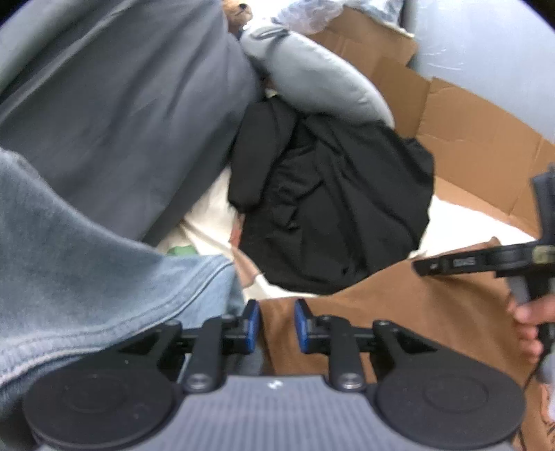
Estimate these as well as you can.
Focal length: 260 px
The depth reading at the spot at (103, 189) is 18.0 cm.
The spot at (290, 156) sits 28.1 cm from the camera.
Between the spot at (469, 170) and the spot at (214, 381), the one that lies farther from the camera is the spot at (469, 170).
